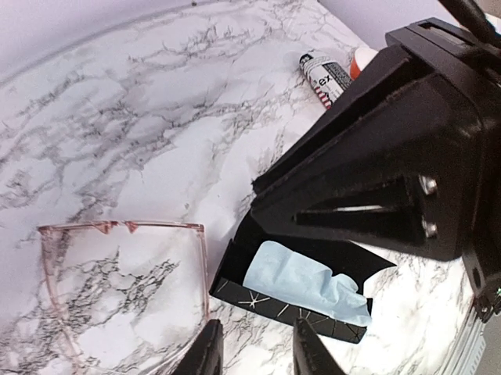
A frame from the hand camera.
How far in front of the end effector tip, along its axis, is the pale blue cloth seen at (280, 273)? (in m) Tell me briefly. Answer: 0.129 metres along the approach axis.
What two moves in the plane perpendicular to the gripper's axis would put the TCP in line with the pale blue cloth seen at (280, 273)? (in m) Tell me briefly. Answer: You'd move 0.023 metres right and 0.086 metres down.
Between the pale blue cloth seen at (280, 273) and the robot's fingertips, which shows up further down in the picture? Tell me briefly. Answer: In the picture, the robot's fingertips appear further down.
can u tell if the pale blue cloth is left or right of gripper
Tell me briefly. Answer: Hmm, right.
